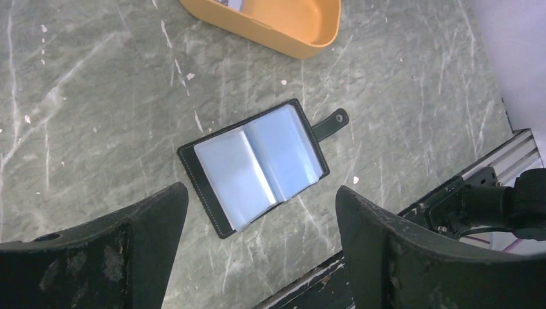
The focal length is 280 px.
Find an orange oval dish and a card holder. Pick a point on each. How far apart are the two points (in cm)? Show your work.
Orange oval dish: pixel (292, 26), depth ≈ 35.2 cm
Card holder: pixel (255, 162), depth ≈ 30.3 cm
Gap in the image plane ≈ 17.8 cm
Depth gap = 35.2 − 30.3 = 4.9 cm
Straight-line distance = √(gap in the image plane² + depth gap²) = √(17.8² + 4.9²) = 18.5 cm
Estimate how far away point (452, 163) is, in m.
0.466
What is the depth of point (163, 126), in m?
0.278
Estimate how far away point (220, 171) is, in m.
0.281
